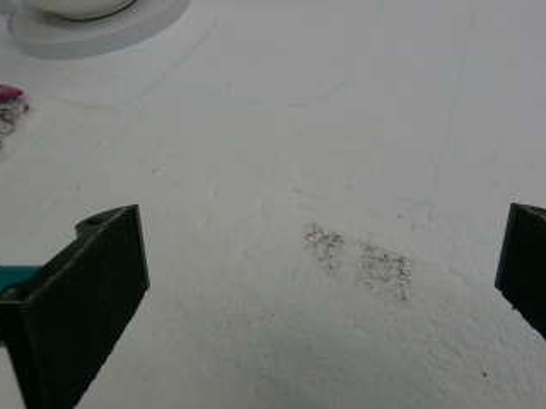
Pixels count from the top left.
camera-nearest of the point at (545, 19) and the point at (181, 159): the point at (181, 159)
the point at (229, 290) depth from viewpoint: 161 millimeters
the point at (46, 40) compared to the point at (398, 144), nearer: the point at (398, 144)
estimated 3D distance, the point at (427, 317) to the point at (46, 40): 352 millimeters
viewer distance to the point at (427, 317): 143 millimeters
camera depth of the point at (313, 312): 150 millimeters
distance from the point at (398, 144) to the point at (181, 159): 123 millimeters
